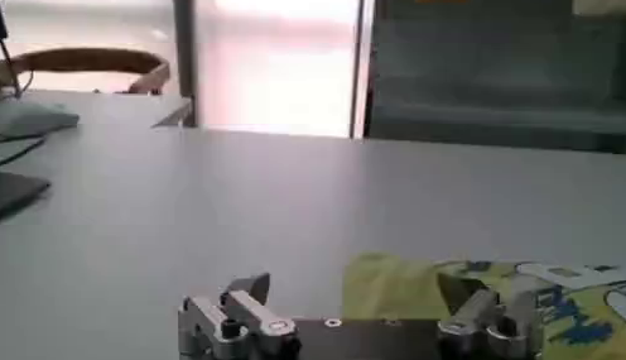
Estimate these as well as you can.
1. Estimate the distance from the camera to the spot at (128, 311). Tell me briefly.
Around 26.3 cm.
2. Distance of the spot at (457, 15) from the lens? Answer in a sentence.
It's roughly 137.2 cm from the lens.
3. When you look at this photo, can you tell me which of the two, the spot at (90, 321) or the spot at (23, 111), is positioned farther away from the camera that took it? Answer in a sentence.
That would be the spot at (23, 111).
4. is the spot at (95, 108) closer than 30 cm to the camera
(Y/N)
N
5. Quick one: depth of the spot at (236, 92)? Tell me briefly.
Looks like 176.2 cm.
